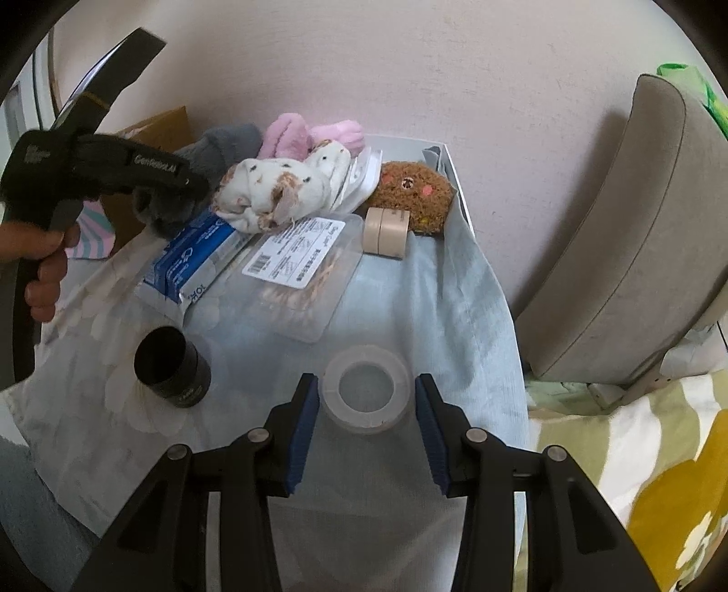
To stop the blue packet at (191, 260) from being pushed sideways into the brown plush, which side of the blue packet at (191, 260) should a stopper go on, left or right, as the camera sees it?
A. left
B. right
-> B
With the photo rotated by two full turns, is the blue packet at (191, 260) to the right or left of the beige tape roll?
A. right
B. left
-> B
